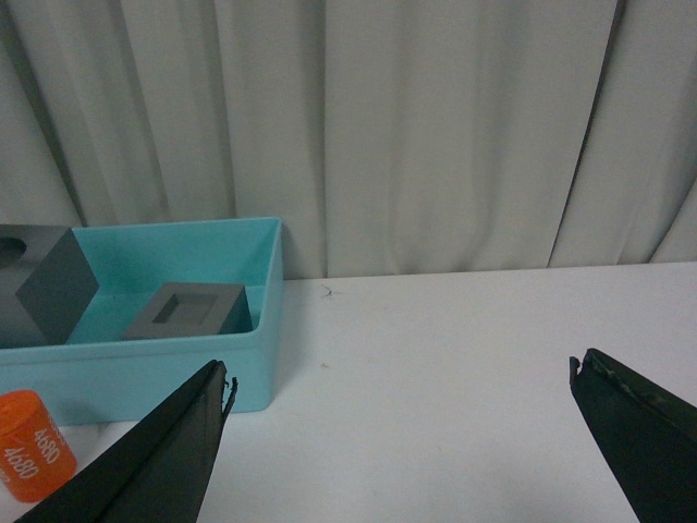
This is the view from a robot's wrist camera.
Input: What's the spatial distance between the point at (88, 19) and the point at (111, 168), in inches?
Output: 6.1 in
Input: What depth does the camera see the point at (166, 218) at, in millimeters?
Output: 570 mm
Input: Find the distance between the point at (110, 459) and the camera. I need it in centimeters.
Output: 6.9 cm
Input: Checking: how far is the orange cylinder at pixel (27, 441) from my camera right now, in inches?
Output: 12.5 in
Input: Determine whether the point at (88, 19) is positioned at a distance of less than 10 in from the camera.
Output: nope
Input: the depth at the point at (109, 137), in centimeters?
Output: 48.9 cm
